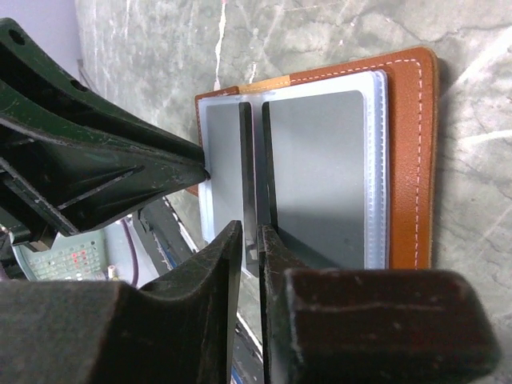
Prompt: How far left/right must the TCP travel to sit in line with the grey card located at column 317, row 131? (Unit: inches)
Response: Seen from the wrist camera, the grey card located at column 317, row 131 is offset from the fingertips by 1 in right.

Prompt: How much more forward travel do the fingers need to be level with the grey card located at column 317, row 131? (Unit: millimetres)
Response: Moving straight along its axis, the tool tip reaches the level of the grey card located at column 317, row 131 after 6 mm.

